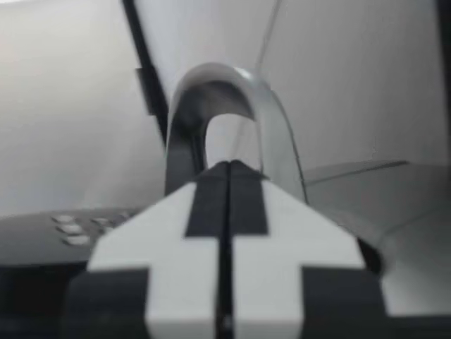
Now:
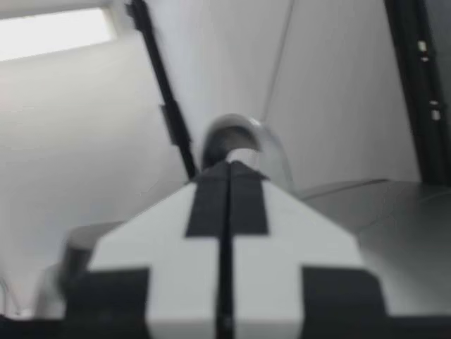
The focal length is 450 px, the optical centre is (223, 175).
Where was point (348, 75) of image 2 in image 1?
[360, 31]
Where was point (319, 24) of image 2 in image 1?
out of view
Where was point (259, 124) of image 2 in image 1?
[252, 77]
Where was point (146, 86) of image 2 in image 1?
[121, 47]
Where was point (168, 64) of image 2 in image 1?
[146, 22]
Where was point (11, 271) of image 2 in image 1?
out of view
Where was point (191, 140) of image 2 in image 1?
[170, 110]
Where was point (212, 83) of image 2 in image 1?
[194, 44]
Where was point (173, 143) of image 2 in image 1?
[149, 113]
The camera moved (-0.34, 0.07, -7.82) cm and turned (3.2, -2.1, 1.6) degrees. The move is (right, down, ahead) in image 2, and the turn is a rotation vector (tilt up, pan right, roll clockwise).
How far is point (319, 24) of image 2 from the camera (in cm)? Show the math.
Same point in image 1: out of view, so can't triangulate
Estimated depth ≈ 42.1 cm
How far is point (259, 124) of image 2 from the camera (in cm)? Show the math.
Same point in image 1: (252, 77)
Lens distortion: small
Corrected for the turn = (252, 77) rotated by (-3.2, 2.1, -1.6) degrees = (266, 102)
Disparity in y = 102 - 124 = -22 px
Pixels from centre = 102 - 175 = -73 px
Depth = (focal length · move down - pixels from centre · move ahead) / disparity = (450 · 0.07 - (-73) · (-7.82)) / (-22) = (31.5 - 570.86) / (-22) = -539.36 / (-22) = 24.5 cm
